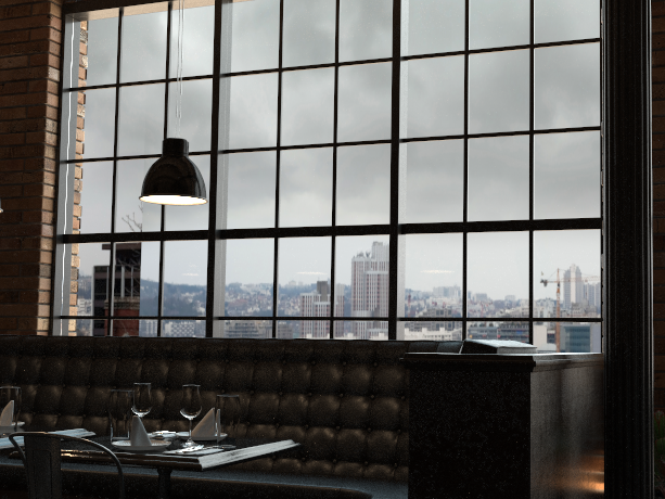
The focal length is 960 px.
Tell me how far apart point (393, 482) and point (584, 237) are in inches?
69.2

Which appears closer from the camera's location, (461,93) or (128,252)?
(461,93)

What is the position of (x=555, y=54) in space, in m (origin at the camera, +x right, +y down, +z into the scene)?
(1.28, -1.12, 5.48)

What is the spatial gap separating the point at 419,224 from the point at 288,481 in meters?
1.78

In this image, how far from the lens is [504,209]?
217 inches

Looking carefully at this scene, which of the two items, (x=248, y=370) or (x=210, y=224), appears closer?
(x=248, y=370)

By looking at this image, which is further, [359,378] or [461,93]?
[461,93]

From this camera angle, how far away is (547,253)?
5388 millimetres

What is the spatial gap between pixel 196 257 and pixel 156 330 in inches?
21.7

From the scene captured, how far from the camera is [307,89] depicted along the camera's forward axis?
6088mm

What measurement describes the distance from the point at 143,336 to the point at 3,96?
221cm

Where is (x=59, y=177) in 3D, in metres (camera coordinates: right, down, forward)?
(-1.86, -0.49, 6.68)

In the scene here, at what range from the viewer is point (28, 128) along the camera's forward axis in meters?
6.66

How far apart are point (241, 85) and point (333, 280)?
144 centimetres

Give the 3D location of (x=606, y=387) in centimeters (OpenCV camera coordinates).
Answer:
(114, 58, 395)

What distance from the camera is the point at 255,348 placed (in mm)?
5427

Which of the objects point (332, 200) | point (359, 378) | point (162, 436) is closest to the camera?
point (162, 436)

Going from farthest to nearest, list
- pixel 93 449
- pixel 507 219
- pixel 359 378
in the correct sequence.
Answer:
pixel 507 219 → pixel 359 378 → pixel 93 449

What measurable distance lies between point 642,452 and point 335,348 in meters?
1.88

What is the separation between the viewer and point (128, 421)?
4222mm

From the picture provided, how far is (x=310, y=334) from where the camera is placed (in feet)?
19.4

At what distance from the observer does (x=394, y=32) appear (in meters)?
5.80

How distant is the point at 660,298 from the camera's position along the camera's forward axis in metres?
4.93
